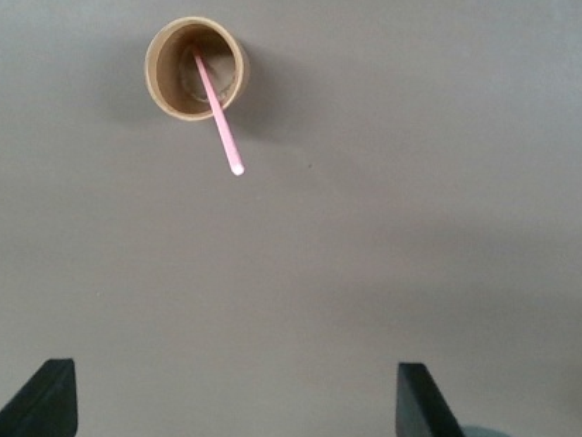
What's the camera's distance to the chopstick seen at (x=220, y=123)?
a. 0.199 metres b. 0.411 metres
b
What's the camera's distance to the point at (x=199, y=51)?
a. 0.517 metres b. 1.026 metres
a
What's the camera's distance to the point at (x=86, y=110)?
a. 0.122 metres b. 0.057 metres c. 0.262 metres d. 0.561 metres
d
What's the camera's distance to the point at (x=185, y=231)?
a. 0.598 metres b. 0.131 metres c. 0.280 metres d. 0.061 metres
a
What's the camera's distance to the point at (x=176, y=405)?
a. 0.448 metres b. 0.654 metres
b
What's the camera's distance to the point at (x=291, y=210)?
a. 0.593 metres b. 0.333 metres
a
